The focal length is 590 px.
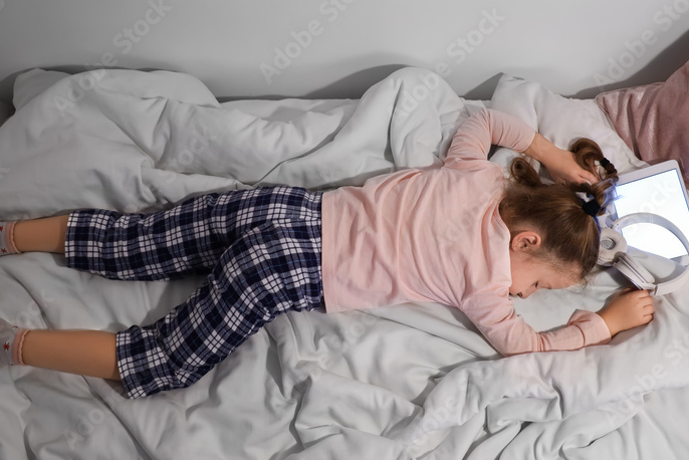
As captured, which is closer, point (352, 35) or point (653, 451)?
point (653, 451)

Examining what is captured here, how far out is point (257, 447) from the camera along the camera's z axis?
107 centimetres

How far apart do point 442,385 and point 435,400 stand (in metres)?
0.03

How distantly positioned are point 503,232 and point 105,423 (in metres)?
0.81

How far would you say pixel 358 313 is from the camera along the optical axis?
1.18 meters

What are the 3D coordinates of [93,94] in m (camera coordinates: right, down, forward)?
(-0.53, -0.29, 1.29)

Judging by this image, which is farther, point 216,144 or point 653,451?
point 216,144

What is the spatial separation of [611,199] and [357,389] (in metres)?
0.64

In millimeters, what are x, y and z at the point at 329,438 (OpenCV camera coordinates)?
(-24, 367, 1045)

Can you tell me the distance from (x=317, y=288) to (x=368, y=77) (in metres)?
0.55

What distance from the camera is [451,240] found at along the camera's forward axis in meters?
1.12

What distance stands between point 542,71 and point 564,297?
1.80ft

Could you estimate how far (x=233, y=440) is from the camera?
1073 mm

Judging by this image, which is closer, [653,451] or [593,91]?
[653,451]

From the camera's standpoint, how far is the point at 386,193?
46.0 inches

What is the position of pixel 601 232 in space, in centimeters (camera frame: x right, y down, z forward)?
(51, 1, 114)

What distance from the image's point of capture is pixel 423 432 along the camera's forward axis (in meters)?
1.05

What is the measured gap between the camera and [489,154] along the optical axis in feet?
4.36

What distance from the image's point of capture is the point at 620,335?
1127 mm

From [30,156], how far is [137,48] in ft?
1.04

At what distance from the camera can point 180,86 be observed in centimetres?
132
